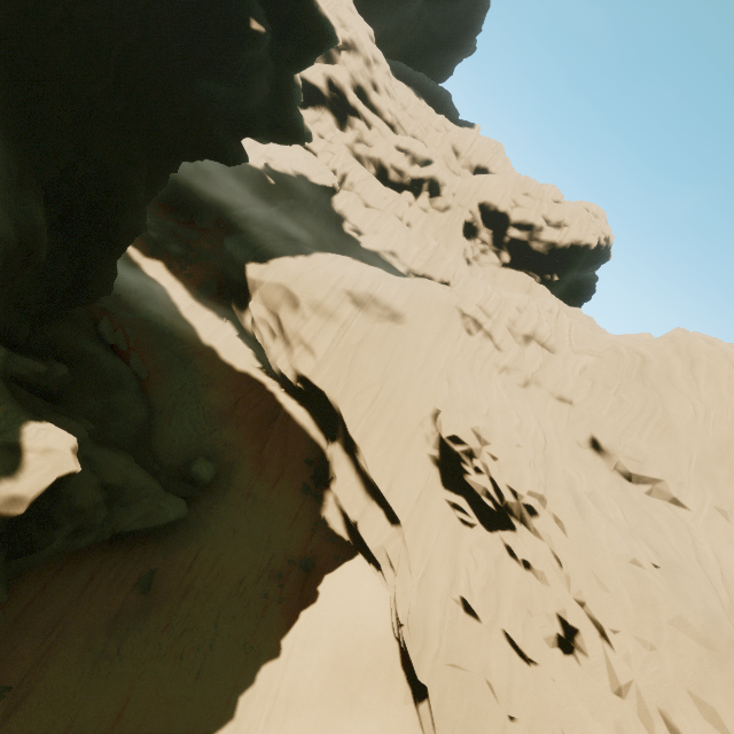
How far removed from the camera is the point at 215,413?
22172mm

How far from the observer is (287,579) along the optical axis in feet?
60.0

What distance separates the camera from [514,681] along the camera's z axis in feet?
48.8

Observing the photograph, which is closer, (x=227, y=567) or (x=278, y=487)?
(x=227, y=567)

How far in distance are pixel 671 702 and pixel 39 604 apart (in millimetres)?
21467

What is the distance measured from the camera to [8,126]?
979 centimetres

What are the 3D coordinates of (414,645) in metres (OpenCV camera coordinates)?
(2.00, 11.69, 15.42)

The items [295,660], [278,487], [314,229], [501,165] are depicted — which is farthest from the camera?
[501,165]

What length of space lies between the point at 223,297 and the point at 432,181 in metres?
21.9

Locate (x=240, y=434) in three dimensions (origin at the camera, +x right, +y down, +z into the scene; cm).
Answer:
(-757, 401, 2192)

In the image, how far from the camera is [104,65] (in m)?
11.3

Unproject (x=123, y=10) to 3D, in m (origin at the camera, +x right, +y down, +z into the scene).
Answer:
(-7.16, -10.46, 10.78)

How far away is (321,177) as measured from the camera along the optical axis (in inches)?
1125

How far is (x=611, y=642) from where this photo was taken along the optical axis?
14.1 meters

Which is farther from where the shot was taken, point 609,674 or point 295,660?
point 295,660

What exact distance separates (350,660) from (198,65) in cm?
2363

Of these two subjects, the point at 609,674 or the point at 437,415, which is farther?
the point at 437,415

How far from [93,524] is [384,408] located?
47.4 ft

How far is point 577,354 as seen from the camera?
2628 centimetres

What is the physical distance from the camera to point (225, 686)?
1435cm

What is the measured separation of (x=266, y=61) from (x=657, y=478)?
86.8ft

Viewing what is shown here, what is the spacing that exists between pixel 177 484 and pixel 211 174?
80.5 feet

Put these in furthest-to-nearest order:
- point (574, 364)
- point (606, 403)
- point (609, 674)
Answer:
point (574, 364)
point (606, 403)
point (609, 674)
